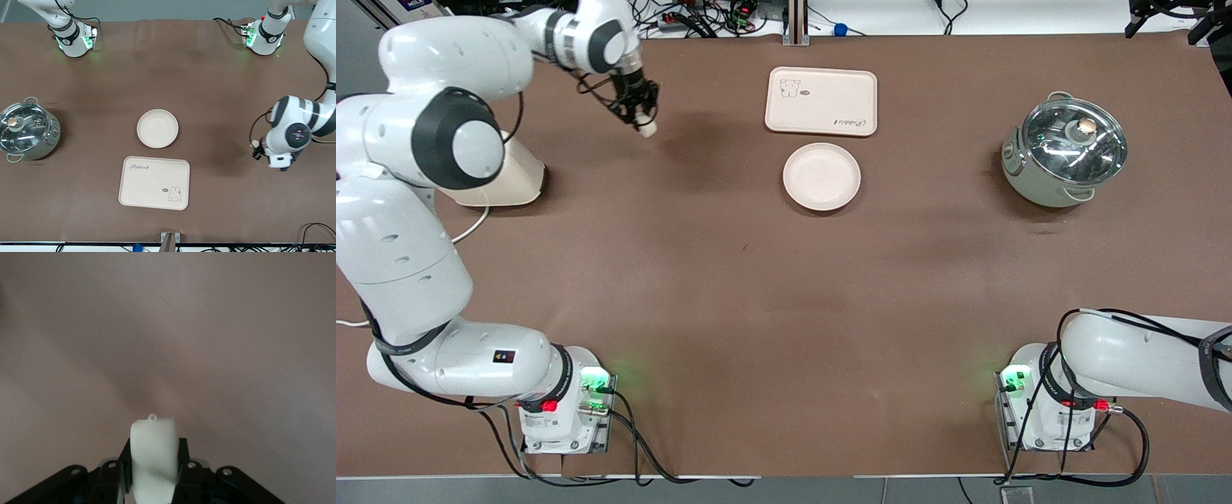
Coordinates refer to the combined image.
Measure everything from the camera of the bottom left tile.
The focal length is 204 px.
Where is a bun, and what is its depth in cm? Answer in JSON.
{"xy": [154, 454], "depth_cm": 13.1}
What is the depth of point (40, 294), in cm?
23.8
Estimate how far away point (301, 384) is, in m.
0.209
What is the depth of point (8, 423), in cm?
28.9
